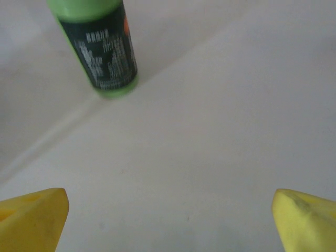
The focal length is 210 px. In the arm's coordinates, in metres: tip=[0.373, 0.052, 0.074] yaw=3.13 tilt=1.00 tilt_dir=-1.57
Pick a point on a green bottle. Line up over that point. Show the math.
Green bottle: pixel (102, 47)
Spot straight below the gripper: (170, 217)
Error right in the image ≈ -0.049 m
Error up in the image ≈ 0.106 m
Image right, in the arm's axes = (cos(yaw), sin(yaw)) = (cos(3.13), sin(3.13)) = (-1.000, 0.012)
Image up, in the arm's axes = (-sin(yaw), cos(yaw)) = (-0.012, -1.000)
Move = error right * image right + error up * image up = -0.049 * (-1.000, 0.012) + 0.106 * (-0.012, -1.000) = (0.048, -0.107) m
New position = tip + move = (0.373, 0.052) + (0.048, -0.107) = (0.421, -0.055) m
Length of the move = sqrt(0.048^2 + (-0.107)^2) = 0.117 m
Lined up before moving (within 0.02 m)? 0.117 >= 0.02, so no
